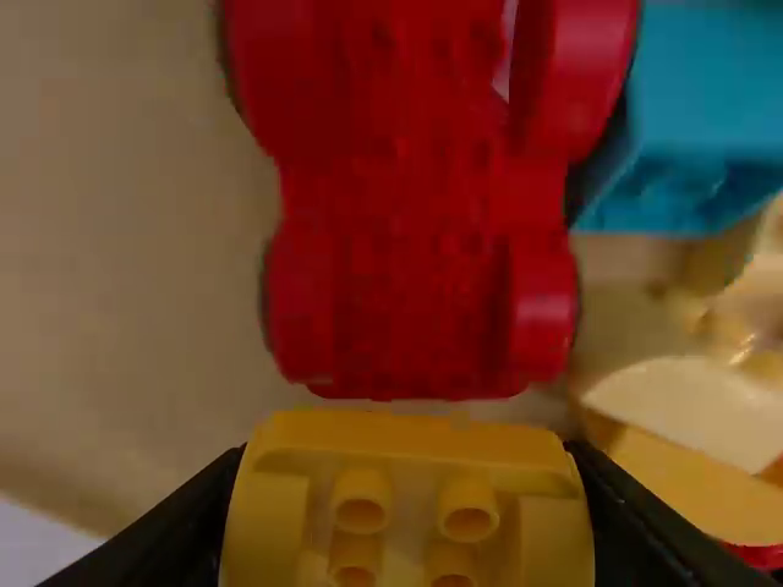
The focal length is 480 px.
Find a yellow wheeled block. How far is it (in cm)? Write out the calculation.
Location: (349, 498)
Edges: (231, 498), (585, 498)
Size in pixels = 585 - 231 = 354 px
True size ~ 5.1 cm
Depth = focal length * true size / size in pixels = 480 * 5.1 / 354 = 6.9 cm
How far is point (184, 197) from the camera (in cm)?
10.1
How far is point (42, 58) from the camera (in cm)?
8.8
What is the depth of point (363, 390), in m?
0.093
